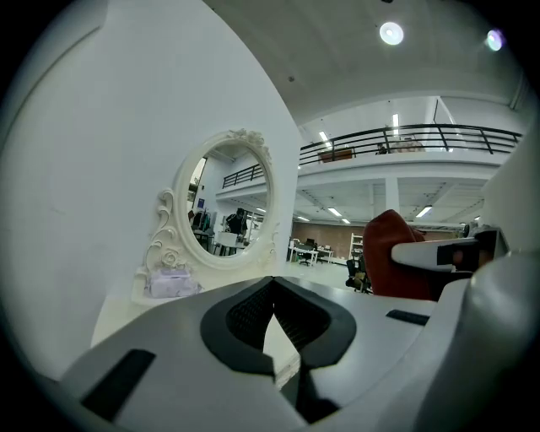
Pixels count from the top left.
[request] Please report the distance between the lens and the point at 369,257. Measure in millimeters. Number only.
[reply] 139
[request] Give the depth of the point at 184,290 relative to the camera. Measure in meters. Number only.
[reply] 0.308
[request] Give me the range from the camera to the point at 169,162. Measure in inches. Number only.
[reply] 14.3
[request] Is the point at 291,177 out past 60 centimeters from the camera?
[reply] Yes
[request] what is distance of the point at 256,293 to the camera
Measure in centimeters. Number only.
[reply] 8.1
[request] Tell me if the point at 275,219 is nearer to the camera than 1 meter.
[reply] Yes
